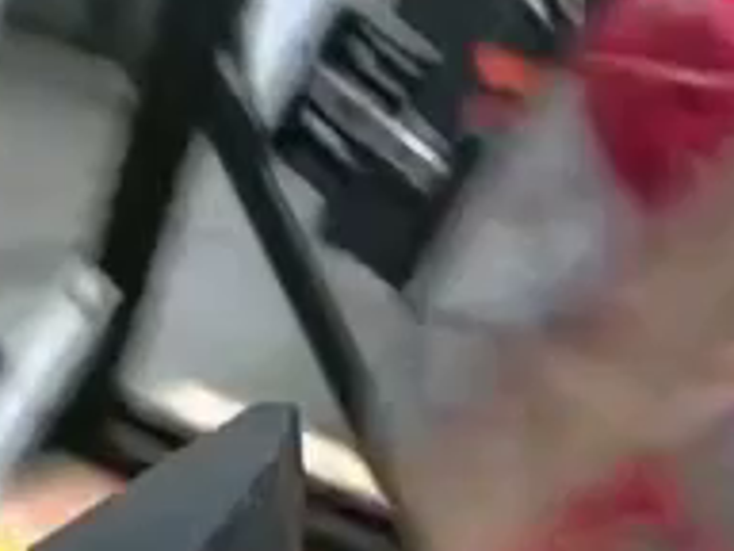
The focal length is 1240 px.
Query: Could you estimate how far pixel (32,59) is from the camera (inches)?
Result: approximately 209.3 in
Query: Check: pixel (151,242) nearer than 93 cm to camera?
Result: yep
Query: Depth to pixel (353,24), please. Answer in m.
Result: approximately 0.364 m
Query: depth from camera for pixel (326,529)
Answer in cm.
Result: approximately 68.8 cm
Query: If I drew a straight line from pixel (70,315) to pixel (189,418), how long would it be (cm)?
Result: approximately 14.1 cm
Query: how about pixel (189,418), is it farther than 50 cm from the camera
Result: yep
